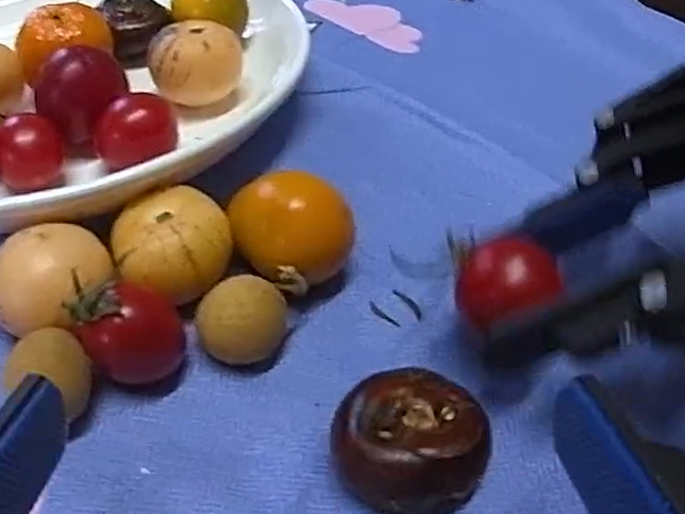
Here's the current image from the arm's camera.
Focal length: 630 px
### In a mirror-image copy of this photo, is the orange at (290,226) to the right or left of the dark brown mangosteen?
right

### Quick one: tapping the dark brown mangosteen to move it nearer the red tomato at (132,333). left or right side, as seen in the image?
right

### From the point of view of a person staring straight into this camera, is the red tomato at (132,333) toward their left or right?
right

